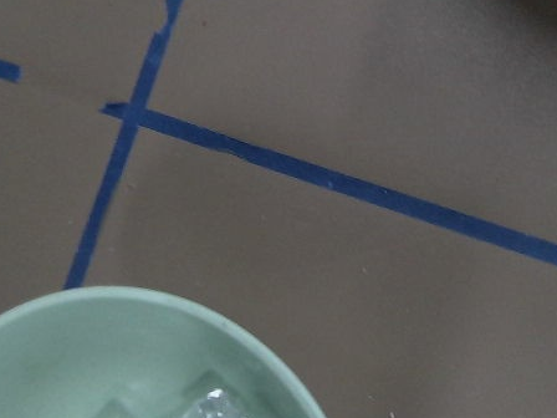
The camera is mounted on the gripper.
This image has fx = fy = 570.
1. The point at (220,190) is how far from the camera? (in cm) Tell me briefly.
32.2 cm or so.
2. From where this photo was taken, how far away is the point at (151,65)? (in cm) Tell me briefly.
Depth: 33.5 cm.
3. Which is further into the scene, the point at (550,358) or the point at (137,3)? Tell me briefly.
The point at (137,3), it's more distant.
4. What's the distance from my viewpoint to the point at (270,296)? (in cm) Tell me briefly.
About 31.2 cm from the camera.
